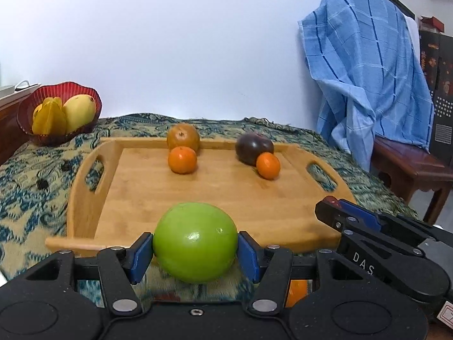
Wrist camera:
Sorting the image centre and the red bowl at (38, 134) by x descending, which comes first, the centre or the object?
the centre
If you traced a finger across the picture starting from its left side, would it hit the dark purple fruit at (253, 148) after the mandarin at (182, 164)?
yes
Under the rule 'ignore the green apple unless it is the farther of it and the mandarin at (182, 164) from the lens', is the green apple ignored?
yes
